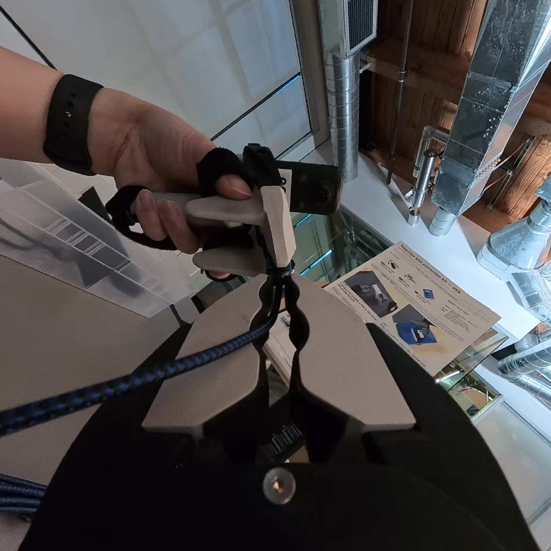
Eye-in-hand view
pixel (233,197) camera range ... 6.8 inches.
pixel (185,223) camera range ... 8.0 inches.
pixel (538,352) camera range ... 95.6 inches.
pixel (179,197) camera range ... 8.3 inches.
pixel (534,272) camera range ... 91.6 inches.
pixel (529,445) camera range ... 116.9 inches.
